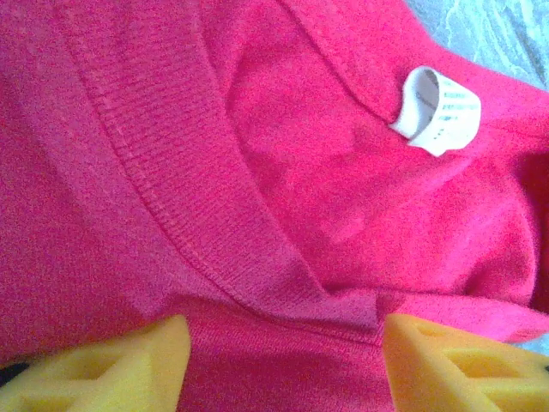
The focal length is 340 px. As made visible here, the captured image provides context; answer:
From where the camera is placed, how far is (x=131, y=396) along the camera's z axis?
6.3 centimetres

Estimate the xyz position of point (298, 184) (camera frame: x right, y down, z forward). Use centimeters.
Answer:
(0.7, -0.7, 11.4)

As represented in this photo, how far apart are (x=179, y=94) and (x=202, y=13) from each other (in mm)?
26

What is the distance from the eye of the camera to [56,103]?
0.07 m

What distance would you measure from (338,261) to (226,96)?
0.07 meters

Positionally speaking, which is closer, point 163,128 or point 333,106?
point 163,128

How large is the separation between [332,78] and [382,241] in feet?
0.20

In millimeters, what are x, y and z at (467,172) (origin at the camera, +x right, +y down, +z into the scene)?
(92, -16, 163)

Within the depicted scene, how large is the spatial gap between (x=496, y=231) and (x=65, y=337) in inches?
7.16

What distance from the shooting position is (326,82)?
0.12 m

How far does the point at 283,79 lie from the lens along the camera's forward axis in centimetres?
10.9

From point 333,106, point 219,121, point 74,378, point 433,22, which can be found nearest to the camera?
point 74,378

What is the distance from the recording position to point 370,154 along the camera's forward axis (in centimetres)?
13.1

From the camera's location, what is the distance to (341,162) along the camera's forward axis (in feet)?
0.41

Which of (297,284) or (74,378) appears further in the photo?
(297,284)

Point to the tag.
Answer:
[437,110]

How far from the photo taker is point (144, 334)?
0.252 ft

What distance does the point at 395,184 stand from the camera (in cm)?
12.9
